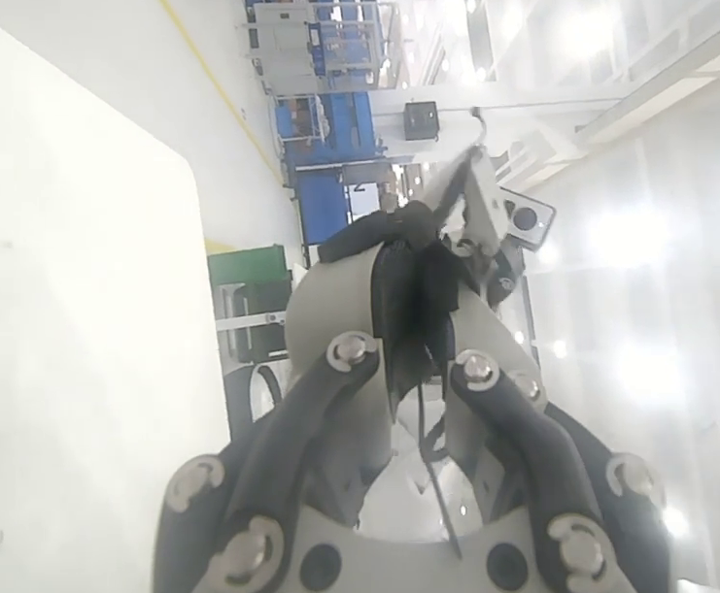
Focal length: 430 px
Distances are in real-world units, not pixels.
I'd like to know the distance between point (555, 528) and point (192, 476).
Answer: roughly 5.8cm
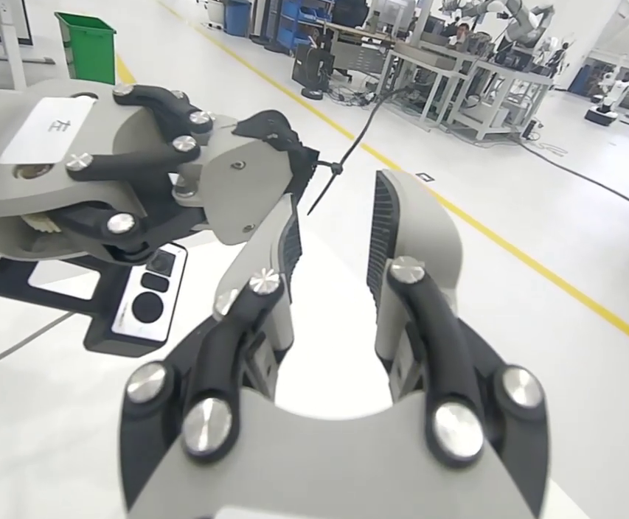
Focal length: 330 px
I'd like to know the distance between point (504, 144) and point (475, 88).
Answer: roughly 73.4cm
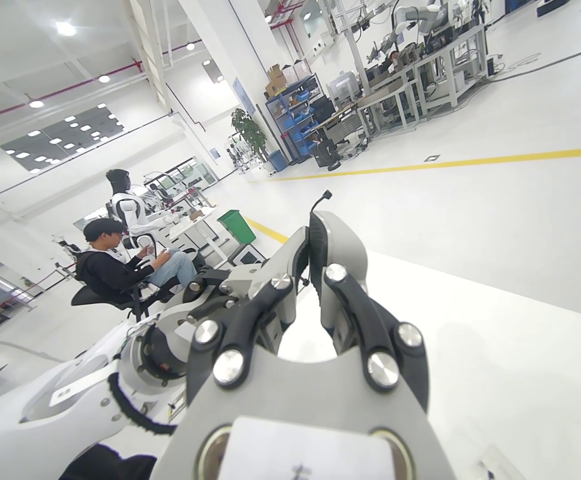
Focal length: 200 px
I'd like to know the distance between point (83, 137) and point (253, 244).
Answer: roughly 655.8cm
